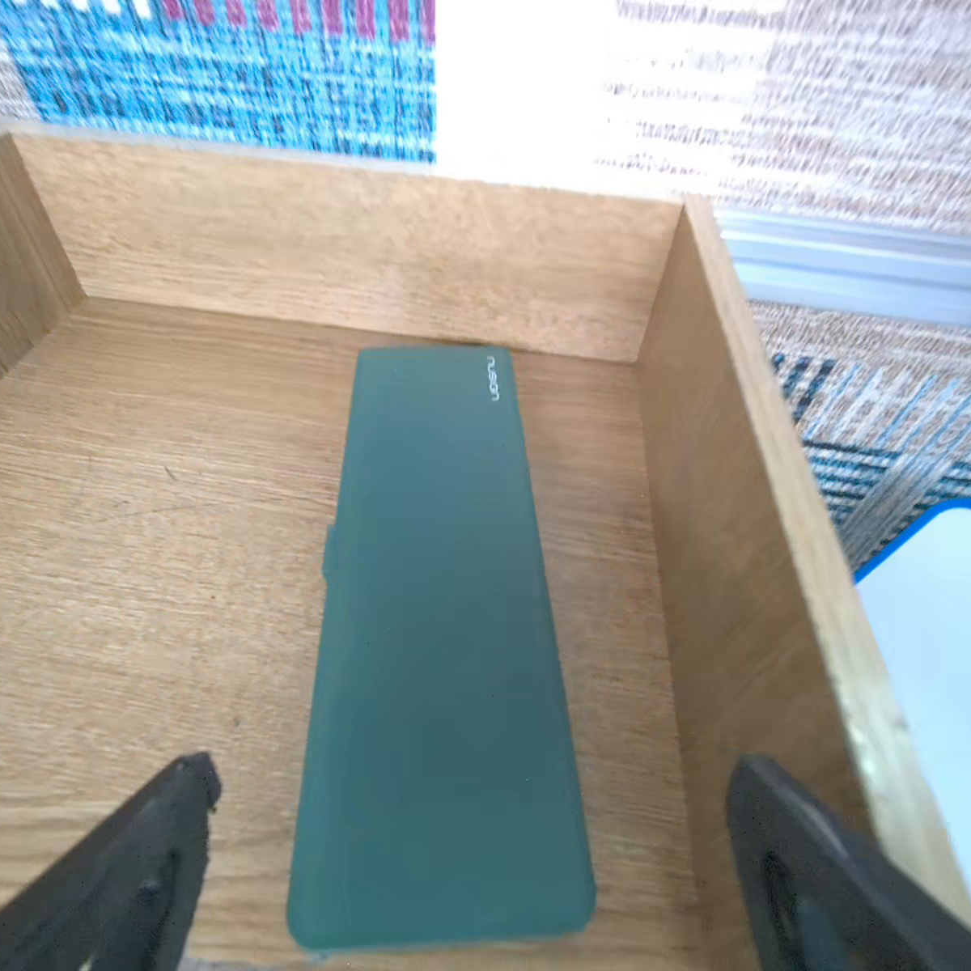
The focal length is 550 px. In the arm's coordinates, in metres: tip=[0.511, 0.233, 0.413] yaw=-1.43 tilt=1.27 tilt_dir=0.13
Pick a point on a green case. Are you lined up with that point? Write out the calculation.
Green case: at (440, 851)
Spot straight below the gripper: (463, 862)
Offset right in the image ≈ -0.006 m
Offset up in the image ≈ 0.003 m
Image right, in the arm's axes = (cos(yaw), sin(yaw)) = (cos(-1.43), sin(-1.43)) = (0.140, -0.990)
Image up, in the arm's axes = (-sin(yaw), cos(yaw)) = (0.990, 0.140)
Move = offset right * image right + offset up * image up = -0.006 * (0.140, -0.990) + 0.003 * (0.990, 0.140) = (0.002, 0.006) m
Goal = tip + move = (0.511, 0.233) + (0.002, 0.006) = (0.513, 0.239) m
Distance to move = sqrt(0.002^2 + 0.006^2) = 0.006 m
Lined up (within 0.02 m)? 0.006 < 0.02, so yes
